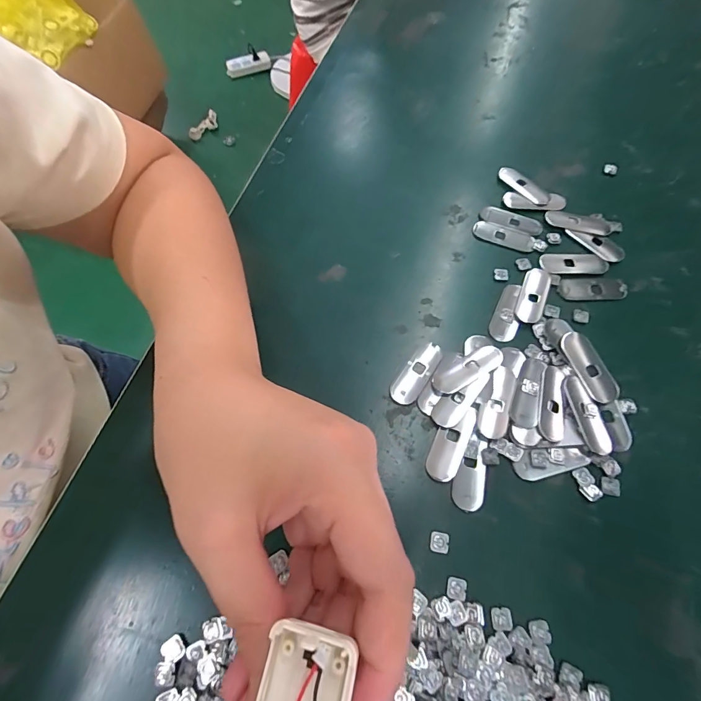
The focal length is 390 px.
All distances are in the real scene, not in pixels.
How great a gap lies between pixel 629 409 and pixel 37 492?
375 millimetres

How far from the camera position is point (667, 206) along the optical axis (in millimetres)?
326

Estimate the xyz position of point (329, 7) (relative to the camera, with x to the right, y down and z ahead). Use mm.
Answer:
(-40, -638, 724)

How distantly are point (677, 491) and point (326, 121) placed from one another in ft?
1.311

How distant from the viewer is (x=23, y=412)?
21.8 centimetres

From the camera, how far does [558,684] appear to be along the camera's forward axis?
7.60 inches

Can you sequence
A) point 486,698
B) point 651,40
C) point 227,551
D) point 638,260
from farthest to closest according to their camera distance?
point 651,40 > point 638,260 > point 486,698 > point 227,551

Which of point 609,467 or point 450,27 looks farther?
point 450,27

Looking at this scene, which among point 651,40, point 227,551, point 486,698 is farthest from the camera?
point 651,40

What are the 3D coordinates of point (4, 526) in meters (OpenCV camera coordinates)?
(-0.197, 0.100, 0.222)

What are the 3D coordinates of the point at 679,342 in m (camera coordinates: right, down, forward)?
(0.232, -0.005, 0.275)

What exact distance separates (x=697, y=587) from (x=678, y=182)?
1.023 feet

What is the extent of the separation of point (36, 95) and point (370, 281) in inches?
8.51

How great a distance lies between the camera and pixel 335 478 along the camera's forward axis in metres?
0.115

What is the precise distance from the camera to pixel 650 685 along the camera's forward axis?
0.197m

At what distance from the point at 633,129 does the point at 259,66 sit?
147.7 centimetres

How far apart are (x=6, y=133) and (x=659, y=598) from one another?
0.411 meters

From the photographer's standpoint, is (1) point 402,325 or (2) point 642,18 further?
(2) point 642,18

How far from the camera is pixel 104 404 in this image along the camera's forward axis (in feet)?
1.080

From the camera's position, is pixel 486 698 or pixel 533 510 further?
pixel 533 510

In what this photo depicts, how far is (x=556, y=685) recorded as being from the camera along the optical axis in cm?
19.3

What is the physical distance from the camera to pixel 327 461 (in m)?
0.117

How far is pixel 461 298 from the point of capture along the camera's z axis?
292 mm
